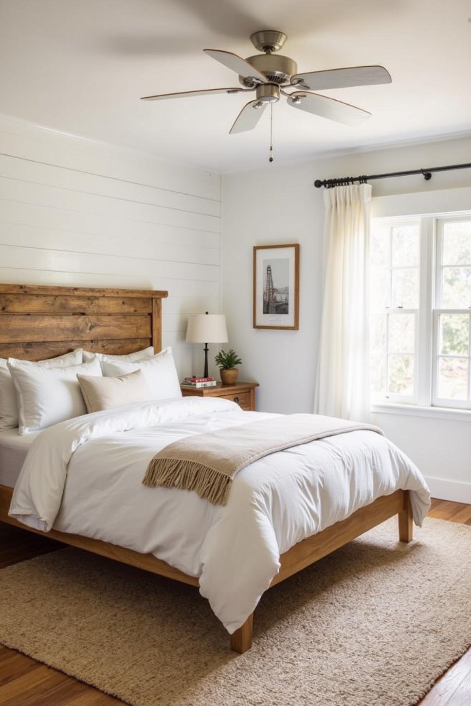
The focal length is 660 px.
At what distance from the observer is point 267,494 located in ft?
8.79

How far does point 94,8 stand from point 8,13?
1.20ft

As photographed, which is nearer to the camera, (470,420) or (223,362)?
(470,420)

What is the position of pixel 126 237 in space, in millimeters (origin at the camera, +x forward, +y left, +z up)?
(5004, 825, 873)

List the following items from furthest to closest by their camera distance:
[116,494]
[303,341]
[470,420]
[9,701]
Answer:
1. [303,341]
2. [470,420]
3. [116,494]
4. [9,701]

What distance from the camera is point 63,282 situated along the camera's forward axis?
4535mm

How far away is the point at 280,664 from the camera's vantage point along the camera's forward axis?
8.29ft

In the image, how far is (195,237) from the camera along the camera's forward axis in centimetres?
565

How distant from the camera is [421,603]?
3.05m

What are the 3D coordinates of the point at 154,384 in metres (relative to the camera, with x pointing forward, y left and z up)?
(4.48, 0.55, -0.22)

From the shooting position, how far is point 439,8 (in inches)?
105

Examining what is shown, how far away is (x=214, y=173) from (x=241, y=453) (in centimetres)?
355

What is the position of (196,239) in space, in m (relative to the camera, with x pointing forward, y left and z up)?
(5.66, 0.33, 0.97)

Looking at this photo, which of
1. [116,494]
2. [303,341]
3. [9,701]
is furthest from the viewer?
[303,341]

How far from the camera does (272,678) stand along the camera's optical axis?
96.0 inches

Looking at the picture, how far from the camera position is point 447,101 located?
3.84 meters

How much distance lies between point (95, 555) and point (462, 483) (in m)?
2.60

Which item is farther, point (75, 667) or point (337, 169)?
point (337, 169)

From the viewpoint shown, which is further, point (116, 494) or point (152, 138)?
point (152, 138)

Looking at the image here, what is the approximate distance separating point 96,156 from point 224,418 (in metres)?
2.18

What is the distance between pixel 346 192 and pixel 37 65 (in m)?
2.51

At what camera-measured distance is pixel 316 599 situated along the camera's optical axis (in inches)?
122

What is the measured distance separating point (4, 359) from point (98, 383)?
1.97ft
